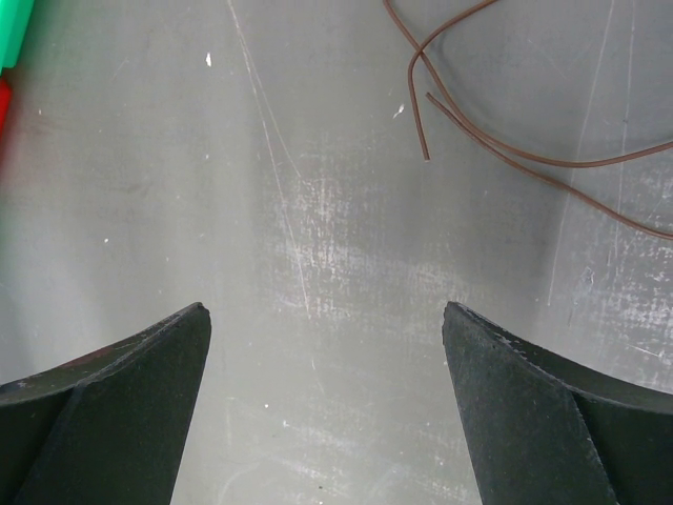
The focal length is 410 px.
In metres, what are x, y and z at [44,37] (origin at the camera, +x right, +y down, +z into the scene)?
(-0.199, -0.149, 0.278)

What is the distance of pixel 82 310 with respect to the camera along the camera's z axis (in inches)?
13.38

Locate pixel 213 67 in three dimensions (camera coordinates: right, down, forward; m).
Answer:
(-0.066, -0.102, 0.222)

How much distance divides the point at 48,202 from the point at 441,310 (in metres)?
0.314

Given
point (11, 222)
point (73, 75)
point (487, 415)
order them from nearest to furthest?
point (487, 415), point (73, 75), point (11, 222)

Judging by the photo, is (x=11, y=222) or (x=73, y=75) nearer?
(x=73, y=75)

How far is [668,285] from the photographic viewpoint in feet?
0.504

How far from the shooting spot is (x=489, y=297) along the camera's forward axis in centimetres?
18.5

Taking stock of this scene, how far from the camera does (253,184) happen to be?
22.9 cm

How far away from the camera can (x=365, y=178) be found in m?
0.199

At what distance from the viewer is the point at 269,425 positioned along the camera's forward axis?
10.71 inches

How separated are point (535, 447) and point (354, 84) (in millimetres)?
162

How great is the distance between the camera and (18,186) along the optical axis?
0.338 meters

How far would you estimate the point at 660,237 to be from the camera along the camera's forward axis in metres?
0.151

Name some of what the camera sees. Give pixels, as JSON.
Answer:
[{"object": "dark brown cable", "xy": [505, 146]}]

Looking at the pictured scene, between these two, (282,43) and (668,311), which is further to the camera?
(282,43)

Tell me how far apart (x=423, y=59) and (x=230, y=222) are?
13.7 cm

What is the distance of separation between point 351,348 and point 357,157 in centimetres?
10.2
